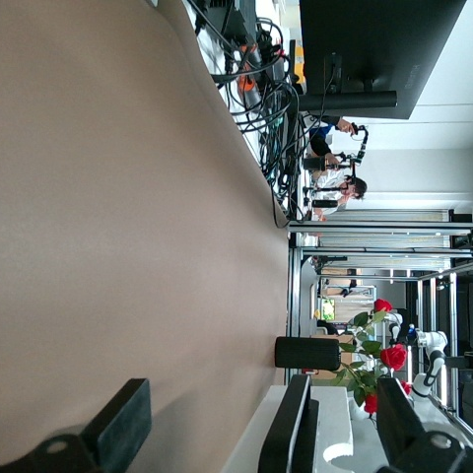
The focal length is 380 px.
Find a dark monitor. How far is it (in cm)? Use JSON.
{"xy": [363, 44], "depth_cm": 83.3}
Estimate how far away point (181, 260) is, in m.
0.446
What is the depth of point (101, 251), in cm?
28.8
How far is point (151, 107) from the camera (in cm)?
36.2
